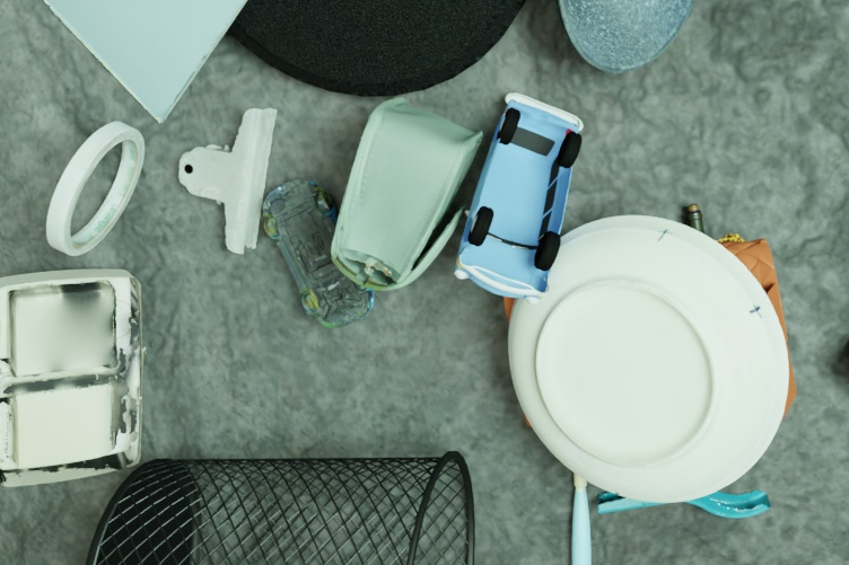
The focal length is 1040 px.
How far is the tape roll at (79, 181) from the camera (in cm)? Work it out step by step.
Edge pixels: (127, 124), (60, 252)
Actual size ≈ 9.5 cm
Apparent size = √((127 - 60)² + (252 - 124)²) = 144 px
Depth = focal length × actual size / apparent size = 1040 × 9.5 / 144 = 68.6 cm
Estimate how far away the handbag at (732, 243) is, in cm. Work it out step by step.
Edge pixels: (503, 299), (795, 398)
Actual size ≈ 20.0 cm
Apparent size = √((795 - 503)² + (398 - 299)²) = 308 px
Depth = focal length × actual size / apparent size = 1040 × 20.0 / 308 = 67.5 cm
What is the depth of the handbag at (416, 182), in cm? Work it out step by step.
Edge pixels: (428, 110), (373, 290)
Actual size ≈ 11.9 cm
Apparent size = √((428 - 373)² + (290 - 110)²) = 188 px
Depth = focal length × actual size / apparent size = 1040 × 11.9 / 188 = 65.8 cm
